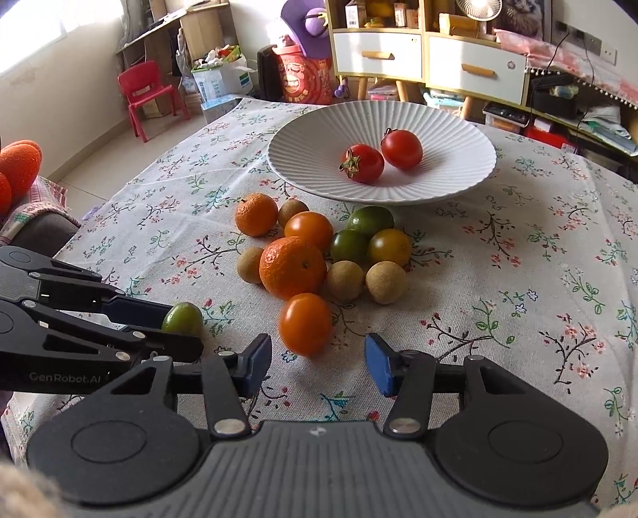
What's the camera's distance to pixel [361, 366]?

0.16 m

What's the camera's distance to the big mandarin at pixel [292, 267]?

0.17 m

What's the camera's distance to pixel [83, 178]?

1.36 m

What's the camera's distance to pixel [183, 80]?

1.44 m

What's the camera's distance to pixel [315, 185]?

0.21 m

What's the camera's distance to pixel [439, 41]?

0.74 m

